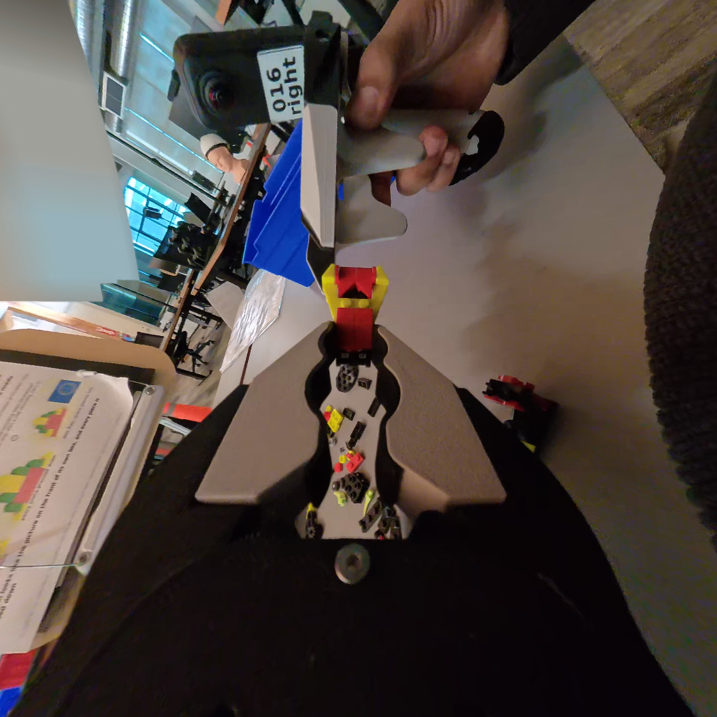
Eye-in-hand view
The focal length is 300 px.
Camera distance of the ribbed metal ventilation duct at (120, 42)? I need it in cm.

475.7

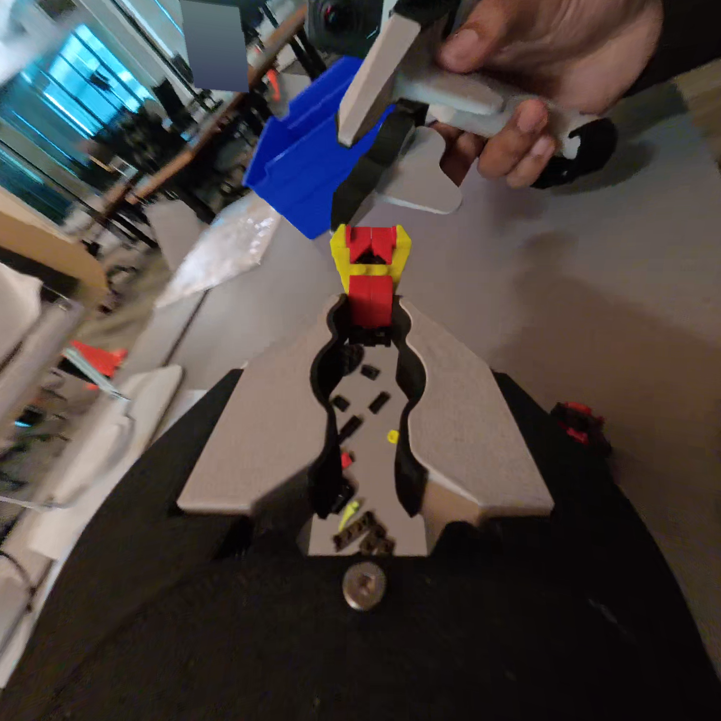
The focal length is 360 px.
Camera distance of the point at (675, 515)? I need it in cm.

14.3

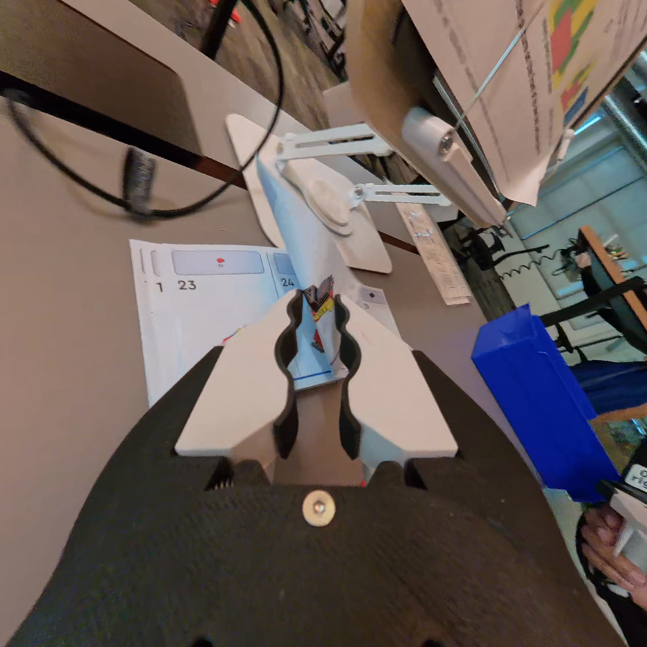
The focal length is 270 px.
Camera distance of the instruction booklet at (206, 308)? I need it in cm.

16.0

